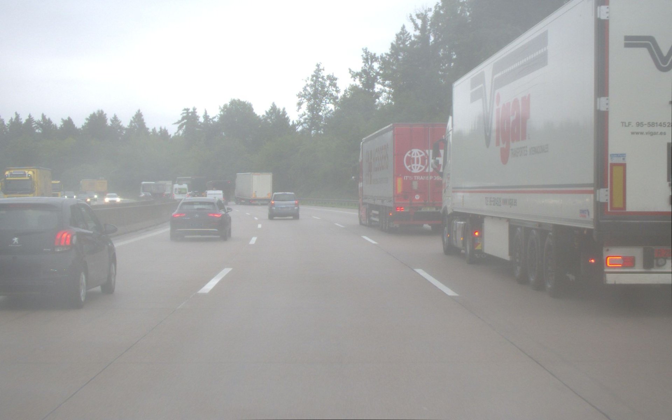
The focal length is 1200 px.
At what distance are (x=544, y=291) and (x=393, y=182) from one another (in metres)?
27.8

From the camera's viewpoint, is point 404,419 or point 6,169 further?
point 6,169

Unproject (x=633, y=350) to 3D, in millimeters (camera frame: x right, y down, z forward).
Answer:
(2883, 1385, 11547)

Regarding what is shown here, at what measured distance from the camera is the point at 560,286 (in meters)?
13.5

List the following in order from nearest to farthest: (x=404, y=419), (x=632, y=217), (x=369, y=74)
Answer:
(x=404, y=419) < (x=632, y=217) < (x=369, y=74)

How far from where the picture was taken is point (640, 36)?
13398 mm

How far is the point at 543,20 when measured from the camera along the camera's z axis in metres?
13.5

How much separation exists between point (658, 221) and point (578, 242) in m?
0.91

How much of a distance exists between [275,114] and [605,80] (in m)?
28.2

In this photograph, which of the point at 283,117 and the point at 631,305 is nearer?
the point at 631,305

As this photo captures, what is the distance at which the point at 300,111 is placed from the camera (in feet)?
136

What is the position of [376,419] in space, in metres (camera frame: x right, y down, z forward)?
(0.29, 1.44, 8.15)

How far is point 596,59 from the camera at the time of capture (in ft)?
44.1

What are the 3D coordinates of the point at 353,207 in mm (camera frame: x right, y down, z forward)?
(681, 56, 41360)

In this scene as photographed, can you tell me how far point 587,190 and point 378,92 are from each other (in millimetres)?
27814

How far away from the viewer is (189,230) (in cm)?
3619

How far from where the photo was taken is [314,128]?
41.2m

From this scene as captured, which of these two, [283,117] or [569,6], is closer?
[569,6]

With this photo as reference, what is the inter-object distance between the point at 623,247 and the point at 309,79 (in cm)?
2844

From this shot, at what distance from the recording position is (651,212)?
527 inches

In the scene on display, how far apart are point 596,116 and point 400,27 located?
27932 millimetres

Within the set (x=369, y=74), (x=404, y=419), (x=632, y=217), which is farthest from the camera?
(x=369, y=74)

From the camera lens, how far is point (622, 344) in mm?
13457
